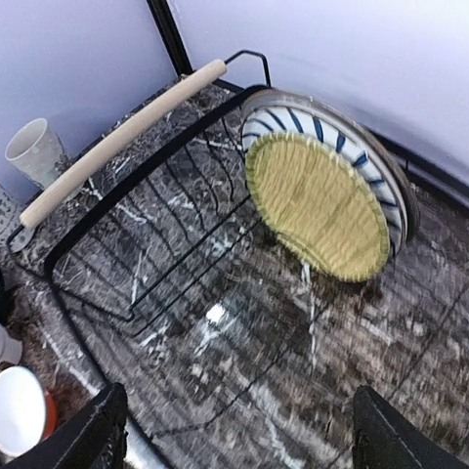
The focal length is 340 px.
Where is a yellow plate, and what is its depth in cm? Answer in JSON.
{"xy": [321, 210], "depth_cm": 33.4}
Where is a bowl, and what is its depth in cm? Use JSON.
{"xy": [20, 409], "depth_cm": 33.6}
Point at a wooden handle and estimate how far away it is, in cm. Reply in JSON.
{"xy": [183, 90], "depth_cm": 30.1}
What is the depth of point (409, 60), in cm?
32.1
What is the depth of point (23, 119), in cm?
53.6
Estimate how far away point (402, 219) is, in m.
0.248
